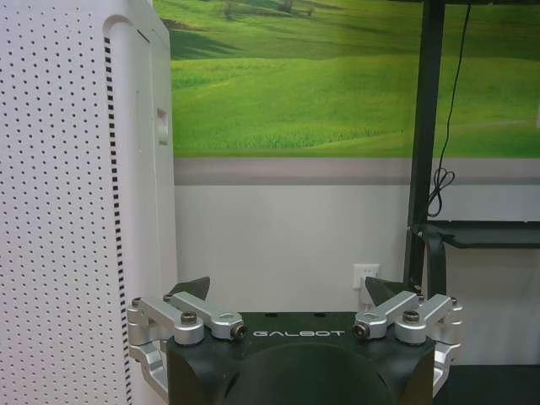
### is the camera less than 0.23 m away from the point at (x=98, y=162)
no

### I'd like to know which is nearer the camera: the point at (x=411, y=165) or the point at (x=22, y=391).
point at (x=22, y=391)

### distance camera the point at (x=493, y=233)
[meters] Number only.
0.881

